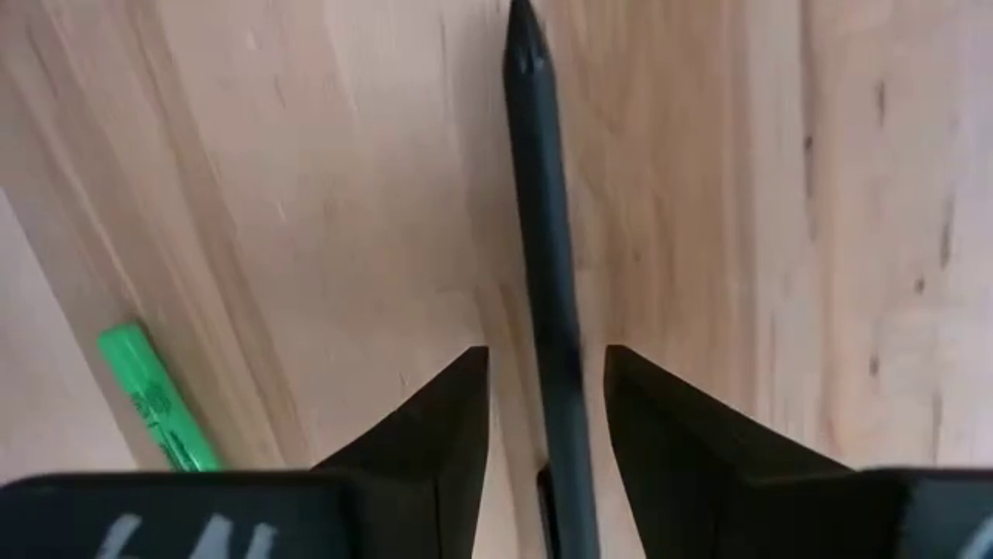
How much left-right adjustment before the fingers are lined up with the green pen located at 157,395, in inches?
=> 3.9 in to the left
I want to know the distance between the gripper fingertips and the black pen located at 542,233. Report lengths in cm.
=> About 2.9 cm
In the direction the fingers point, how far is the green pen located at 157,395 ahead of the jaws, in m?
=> About 0.012 m
